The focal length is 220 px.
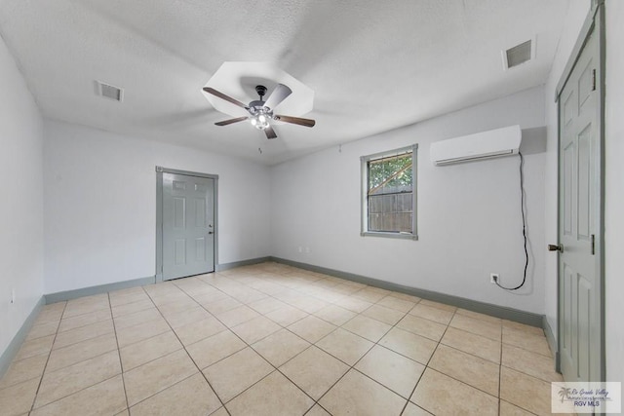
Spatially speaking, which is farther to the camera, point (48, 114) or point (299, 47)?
point (48, 114)

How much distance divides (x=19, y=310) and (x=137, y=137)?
9.21ft

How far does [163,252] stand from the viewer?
162 inches

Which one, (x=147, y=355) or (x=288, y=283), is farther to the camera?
(x=288, y=283)

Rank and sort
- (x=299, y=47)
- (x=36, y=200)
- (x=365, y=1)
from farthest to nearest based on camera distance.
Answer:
(x=36, y=200), (x=299, y=47), (x=365, y=1)

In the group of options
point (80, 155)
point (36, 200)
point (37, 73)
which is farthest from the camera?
point (80, 155)

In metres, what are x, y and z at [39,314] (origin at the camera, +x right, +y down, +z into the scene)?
(-3.37, 1.31, 2.75)

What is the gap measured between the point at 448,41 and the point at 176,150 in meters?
4.49

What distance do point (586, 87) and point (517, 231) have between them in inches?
68.0

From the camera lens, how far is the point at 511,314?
2488mm

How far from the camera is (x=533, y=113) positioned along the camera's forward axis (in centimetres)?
240

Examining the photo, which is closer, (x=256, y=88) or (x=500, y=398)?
(x=500, y=398)

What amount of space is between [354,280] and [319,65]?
334 centimetres

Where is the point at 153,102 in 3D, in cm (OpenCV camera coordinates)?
(-189, -126, 266)

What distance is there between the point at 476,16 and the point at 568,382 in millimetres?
2568

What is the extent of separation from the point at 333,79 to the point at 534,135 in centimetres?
224

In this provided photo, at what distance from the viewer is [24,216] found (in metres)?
2.35

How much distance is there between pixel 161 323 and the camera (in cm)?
253

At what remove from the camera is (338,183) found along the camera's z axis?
431 centimetres

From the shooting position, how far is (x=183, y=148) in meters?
4.38

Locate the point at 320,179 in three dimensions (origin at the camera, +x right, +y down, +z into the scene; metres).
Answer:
(0.17, -0.59, 4.67)

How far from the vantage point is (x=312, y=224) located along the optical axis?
4.80m

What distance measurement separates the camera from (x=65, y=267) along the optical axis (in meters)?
3.23
